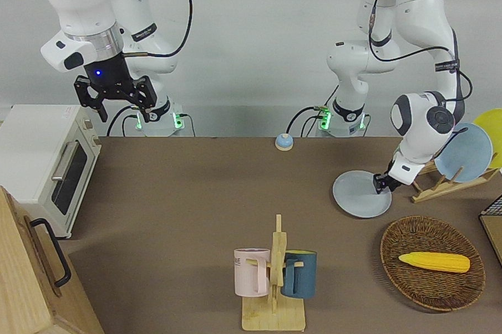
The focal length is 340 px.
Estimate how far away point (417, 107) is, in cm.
84.1
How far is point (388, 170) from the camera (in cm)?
100.1
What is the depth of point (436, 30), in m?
0.821
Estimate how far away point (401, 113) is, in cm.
87.0
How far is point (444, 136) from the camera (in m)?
0.806
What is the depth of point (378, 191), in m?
1.098
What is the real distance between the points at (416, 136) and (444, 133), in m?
0.062
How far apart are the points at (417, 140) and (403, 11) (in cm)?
31.7
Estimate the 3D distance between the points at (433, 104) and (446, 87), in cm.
11.2
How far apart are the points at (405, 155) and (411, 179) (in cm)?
6.5
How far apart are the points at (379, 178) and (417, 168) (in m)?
0.131
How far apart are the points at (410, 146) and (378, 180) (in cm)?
17.0
